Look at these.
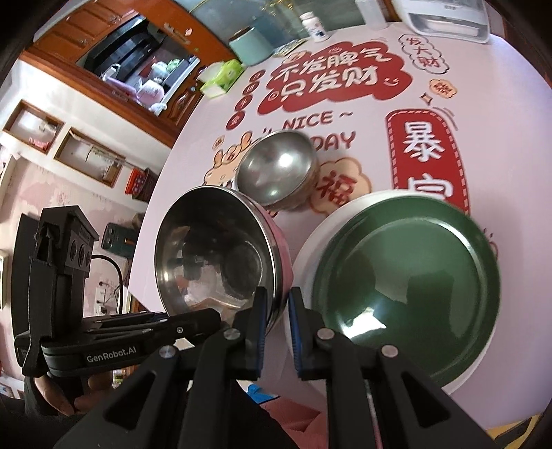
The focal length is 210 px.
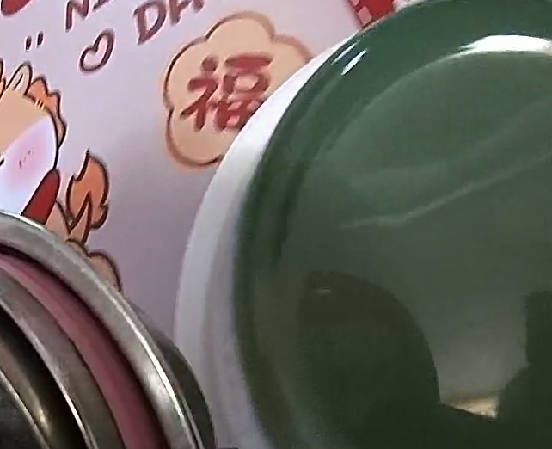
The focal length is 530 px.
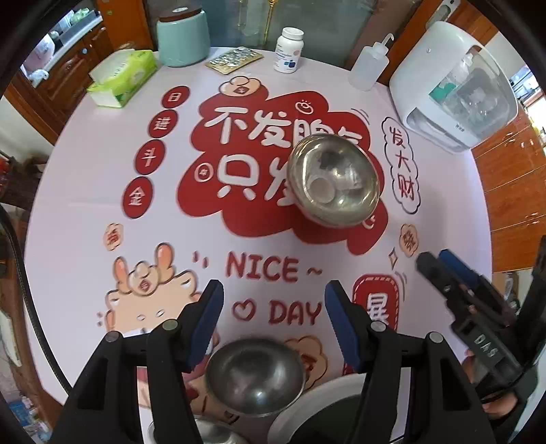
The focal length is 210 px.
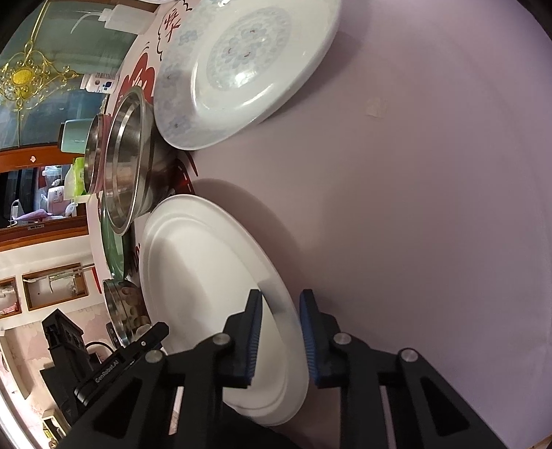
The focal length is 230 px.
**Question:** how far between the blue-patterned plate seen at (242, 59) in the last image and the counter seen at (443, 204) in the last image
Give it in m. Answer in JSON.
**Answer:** {"estimate_m": 0.163}

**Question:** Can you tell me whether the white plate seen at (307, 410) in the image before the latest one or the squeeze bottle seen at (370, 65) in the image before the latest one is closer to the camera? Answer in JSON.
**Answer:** {"estimate": "white plate"}

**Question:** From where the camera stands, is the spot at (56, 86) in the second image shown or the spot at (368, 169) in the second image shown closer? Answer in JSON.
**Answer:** {"estimate": "spot at (368, 169) in the second image shown"}

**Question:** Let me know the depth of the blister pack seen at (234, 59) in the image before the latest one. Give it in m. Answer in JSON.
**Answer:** {"estimate_m": 0.328}

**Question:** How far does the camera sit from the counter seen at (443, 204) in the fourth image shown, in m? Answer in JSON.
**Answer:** {"estimate_m": 0.082}

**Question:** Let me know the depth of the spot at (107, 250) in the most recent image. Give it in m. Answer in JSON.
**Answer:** {"estimate_m": 0.358}

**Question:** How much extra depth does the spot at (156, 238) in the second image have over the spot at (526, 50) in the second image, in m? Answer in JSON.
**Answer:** {"estimate_m": 0.079}

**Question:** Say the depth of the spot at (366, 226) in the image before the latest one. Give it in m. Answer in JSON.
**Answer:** {"estimate_m": 0.298}

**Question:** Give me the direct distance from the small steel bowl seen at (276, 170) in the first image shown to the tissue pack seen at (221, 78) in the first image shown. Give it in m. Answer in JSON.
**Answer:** {"estimate_m": 0.501}

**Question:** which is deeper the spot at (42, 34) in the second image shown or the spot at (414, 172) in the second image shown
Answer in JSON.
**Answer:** {"estimate": "spot at (42, 34) in the second image shown"}

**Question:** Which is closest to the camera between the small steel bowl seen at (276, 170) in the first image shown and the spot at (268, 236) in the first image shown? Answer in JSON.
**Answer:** {"estimate": "spot at (268, 236) in the first image shown"}

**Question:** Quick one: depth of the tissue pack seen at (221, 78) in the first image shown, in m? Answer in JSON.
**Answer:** {"estimate_m": 0.501}

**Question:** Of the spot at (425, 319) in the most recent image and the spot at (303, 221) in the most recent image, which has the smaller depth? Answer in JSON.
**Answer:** {"estimate": "spot at (425, 319) in the most recent image"}

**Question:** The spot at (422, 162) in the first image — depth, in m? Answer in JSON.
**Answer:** {"estimate_m": 0.197}

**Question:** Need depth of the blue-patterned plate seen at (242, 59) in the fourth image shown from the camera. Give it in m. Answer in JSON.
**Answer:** {"estimate_m": 0.134}

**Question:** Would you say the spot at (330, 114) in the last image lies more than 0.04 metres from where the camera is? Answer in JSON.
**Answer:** {"estimate": true}

